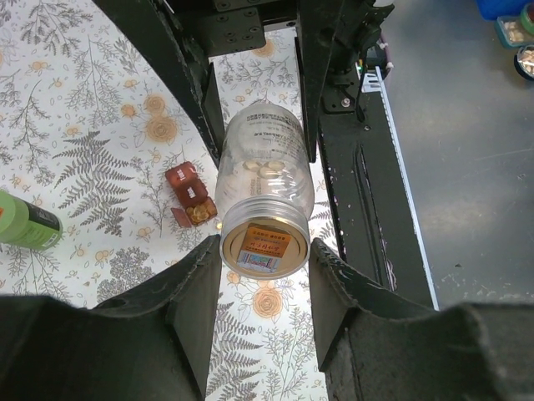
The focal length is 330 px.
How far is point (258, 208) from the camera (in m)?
0.13
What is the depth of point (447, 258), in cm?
49.6
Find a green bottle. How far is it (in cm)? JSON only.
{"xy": [28, 225], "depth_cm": 34.4}
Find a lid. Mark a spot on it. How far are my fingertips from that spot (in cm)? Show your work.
Where the fingertips would meet: pixel (264, 245), depth ≈ 14.9 cm
Lid: pixel (265, 234), depth ≈ 13.4 cm
Forward = object depth - fingertip depth = 13.4 - 14.9 = -1.5 cm
Right of the fingertips ≈ 0.1 cm
Down from the fingertips ≈ -0.7 cm
Distance = √(forward² + right² + down²) = √((-1.5)² + 0.1² + (-0.7)²) = 1.7 cm
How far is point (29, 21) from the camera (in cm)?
48.6
